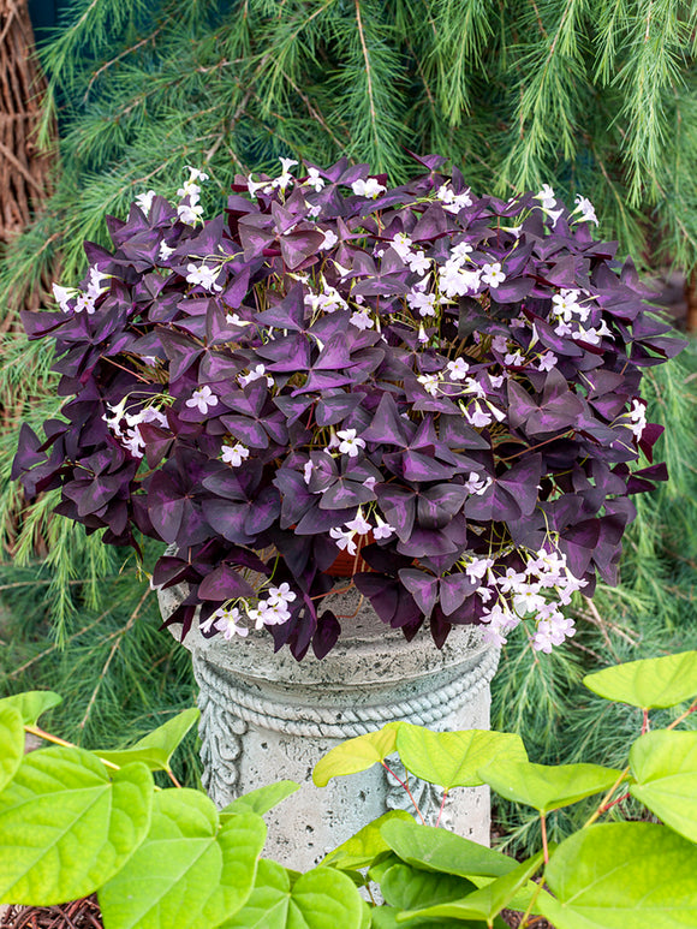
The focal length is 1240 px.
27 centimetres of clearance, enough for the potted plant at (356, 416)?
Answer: no
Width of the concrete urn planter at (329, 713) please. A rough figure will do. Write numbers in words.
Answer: twenty-three centimetres
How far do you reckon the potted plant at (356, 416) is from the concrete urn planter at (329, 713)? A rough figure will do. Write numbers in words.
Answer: twenty-seven centimetres
